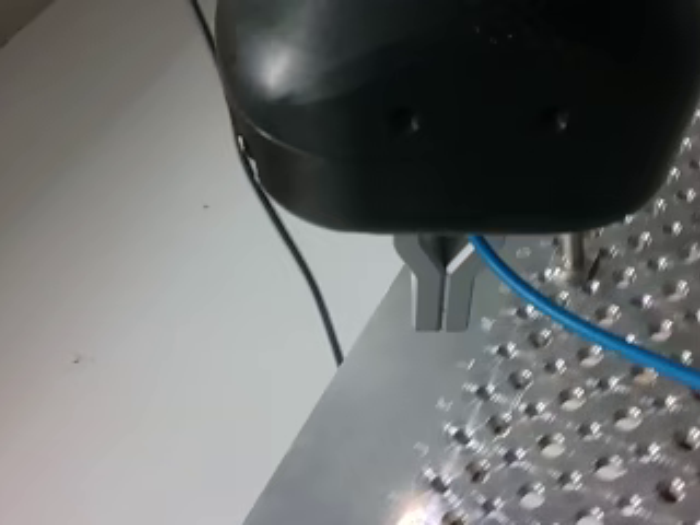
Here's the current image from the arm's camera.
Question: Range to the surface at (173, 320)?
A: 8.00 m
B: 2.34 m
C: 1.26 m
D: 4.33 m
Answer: C

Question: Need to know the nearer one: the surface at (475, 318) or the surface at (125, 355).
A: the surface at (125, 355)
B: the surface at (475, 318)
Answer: B

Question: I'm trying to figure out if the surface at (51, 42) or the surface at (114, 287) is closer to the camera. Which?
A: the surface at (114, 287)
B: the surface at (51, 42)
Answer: A

